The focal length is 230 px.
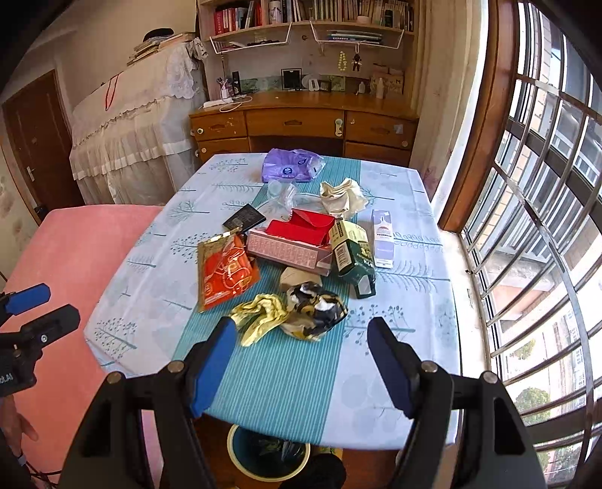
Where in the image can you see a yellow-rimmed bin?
[269, 456]

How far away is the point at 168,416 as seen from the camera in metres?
0.05

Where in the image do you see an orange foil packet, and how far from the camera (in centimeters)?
(225,271), 33.7 centimeters

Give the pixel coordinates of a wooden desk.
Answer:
(301, 124)

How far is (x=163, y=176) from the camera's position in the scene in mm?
1198

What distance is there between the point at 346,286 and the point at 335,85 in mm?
1379

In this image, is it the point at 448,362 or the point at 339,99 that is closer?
the point at 448,362

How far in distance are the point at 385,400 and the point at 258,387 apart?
16.3cm

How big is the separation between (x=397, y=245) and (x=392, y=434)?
1.037 ft

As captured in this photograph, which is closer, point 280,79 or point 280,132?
point 280,132

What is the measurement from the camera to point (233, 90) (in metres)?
1.15

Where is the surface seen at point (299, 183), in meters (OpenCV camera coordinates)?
(-0.005, -0.182, 0.533)

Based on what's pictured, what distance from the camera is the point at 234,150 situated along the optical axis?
1126 mm

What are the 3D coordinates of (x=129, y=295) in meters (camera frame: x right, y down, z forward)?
(-0.323, 0.068, 0.341)

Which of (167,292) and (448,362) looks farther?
(167,292)

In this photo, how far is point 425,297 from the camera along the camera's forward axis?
32.8cm

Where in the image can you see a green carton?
(353, 256)

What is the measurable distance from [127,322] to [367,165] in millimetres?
681

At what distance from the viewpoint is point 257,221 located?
0.44 m

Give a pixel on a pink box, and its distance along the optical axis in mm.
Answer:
(289, 249), 337 mm

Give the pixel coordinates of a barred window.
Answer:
[545, 187]

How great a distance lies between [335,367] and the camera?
272 mm

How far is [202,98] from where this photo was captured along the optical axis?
108.3 centimetres
